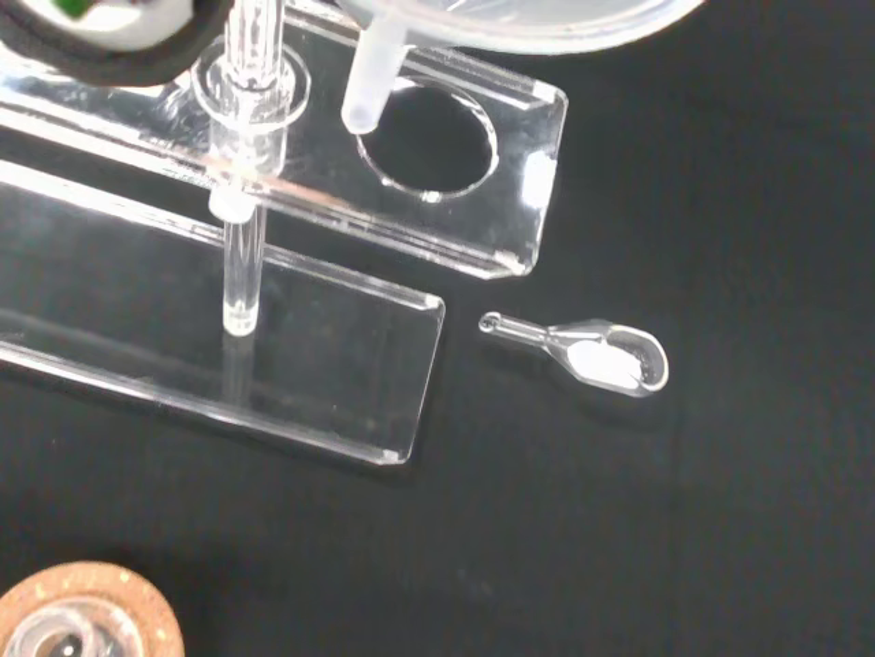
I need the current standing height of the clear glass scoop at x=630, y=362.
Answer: The clear glass scoop at x=630, y=362 stands 1.7 cm high.
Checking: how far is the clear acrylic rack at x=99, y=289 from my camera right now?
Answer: Looking through the camera, the clear acrylic rack at x=99, y=289 is about 40.8 cm away.
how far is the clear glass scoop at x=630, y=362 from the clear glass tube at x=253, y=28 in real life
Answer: The clear glass tube at x=253, y=28 and the clear glass scoop at x=630, y=362 are 28.1 cm apart.
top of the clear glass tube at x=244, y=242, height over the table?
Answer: The top of the clear glass tube at x=244, y=242 is 7.8 cm above the table.
